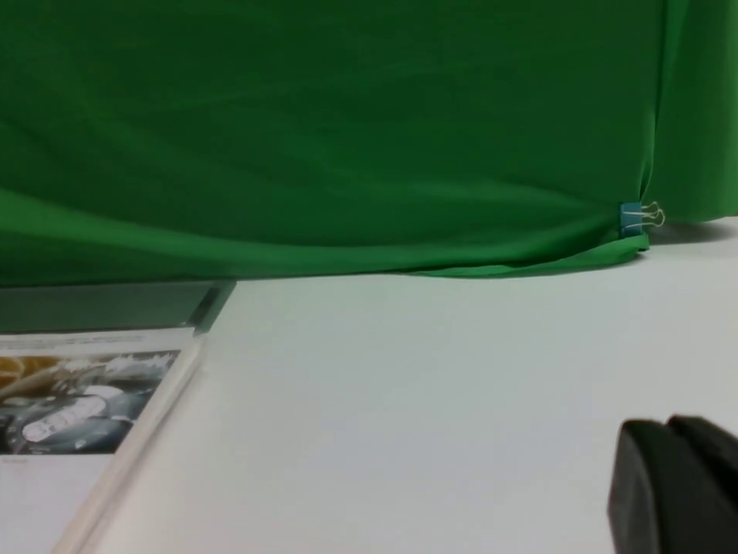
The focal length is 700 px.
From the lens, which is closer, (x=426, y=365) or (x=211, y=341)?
(x=426, y=365)

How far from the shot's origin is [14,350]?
502 millimetres

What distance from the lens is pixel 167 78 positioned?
621 millimetres

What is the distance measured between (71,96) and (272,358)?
0.314m

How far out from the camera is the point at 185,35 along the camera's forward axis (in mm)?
603

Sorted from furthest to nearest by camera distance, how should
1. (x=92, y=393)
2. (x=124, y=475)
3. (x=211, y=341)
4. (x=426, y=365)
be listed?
(x=211, y=341)
(x=426, y=365)
(x=92, y=393)
(x=124, y=475)

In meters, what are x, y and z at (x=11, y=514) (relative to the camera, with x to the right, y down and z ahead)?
(-0.175, 0.117, 0.353)

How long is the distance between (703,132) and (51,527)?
0.564 meters

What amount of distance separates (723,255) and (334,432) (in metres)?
0.395

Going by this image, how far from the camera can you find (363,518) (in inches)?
13.99

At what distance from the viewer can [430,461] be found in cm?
39.0

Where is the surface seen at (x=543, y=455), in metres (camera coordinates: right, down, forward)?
(0.098, 0.100, 0.385)

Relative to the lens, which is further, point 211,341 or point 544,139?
point 544,139

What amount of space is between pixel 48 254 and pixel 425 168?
0.367 metres

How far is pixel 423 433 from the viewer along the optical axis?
0.415 meters

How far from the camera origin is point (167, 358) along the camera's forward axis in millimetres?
471

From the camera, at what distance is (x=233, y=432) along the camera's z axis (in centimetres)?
43.8

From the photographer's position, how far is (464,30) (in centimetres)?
57.4

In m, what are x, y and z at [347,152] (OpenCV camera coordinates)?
(-0.019, -0.112, 0.631)

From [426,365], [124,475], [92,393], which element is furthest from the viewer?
[426,365]

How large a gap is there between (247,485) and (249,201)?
1.083ft

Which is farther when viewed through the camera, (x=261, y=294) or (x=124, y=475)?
(x=261, y=294)

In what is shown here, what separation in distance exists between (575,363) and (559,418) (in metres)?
0.066
